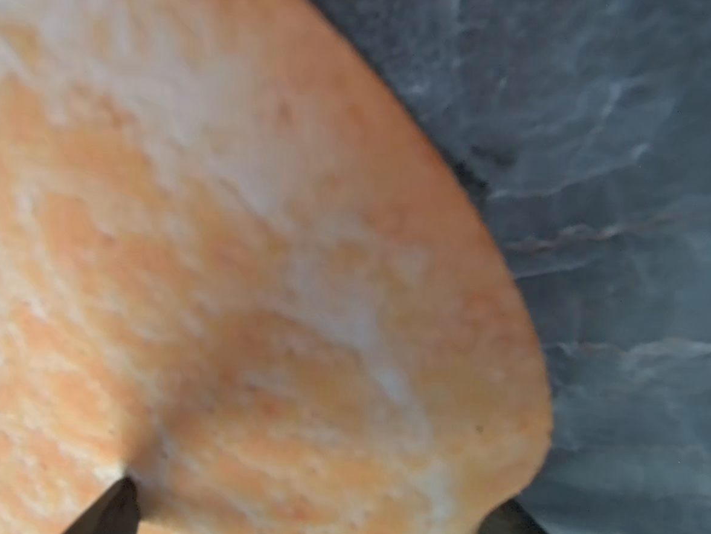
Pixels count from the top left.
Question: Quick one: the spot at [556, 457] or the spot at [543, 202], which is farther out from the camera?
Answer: The spot at [556, 457].

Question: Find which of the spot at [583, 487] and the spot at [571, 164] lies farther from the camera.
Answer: The spot at [583, 487].

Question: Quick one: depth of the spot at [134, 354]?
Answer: 73 mm.

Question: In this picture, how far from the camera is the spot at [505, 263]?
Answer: 76 mm.

